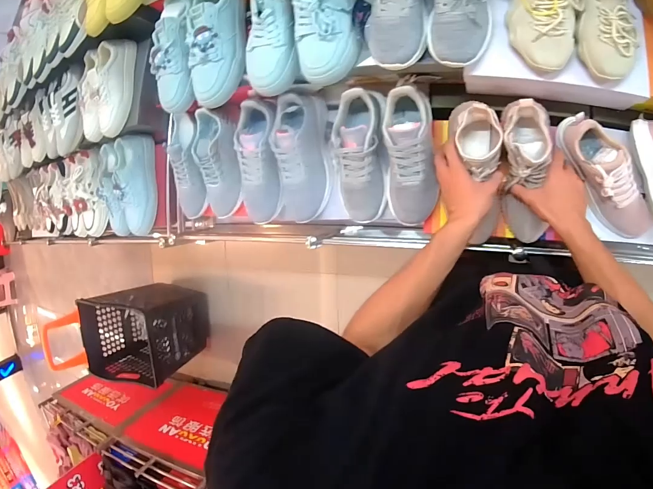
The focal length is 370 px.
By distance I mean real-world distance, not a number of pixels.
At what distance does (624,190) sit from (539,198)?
16.4 cm

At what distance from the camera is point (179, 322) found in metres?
1.628

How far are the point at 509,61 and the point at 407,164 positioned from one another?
231 millimetres

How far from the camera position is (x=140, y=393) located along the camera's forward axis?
173.4 centimetres

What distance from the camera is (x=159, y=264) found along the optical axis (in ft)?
6.326

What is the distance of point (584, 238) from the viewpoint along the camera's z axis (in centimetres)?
40.6

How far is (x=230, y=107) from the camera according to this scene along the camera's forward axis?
2.278ft

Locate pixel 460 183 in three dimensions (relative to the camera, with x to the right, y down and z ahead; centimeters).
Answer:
(19.1, -9.1, 51.3)

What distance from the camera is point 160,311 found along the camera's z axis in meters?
1.519

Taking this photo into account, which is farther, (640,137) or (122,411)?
(122,411)

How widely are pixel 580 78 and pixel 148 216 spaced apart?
3.065ft

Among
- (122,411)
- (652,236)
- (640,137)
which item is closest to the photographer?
(640,137)

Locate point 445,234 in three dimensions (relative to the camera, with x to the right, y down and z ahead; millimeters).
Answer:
(163, -15, 493)

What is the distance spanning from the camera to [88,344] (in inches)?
58.92

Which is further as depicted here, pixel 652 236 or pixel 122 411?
pixel 122 411

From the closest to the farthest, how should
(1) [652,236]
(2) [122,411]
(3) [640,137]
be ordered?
(3) [640,137]
(1) [652,236]
(2) [122,411]

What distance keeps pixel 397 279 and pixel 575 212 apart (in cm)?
26.6

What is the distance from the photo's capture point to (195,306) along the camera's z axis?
1.743 m

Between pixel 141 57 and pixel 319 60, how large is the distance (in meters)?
0.517

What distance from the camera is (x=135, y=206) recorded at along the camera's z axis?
838 mm

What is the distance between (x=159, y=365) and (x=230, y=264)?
623 millimetres

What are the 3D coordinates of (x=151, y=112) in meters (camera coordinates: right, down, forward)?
(-0.453, -0.323, 0.817)
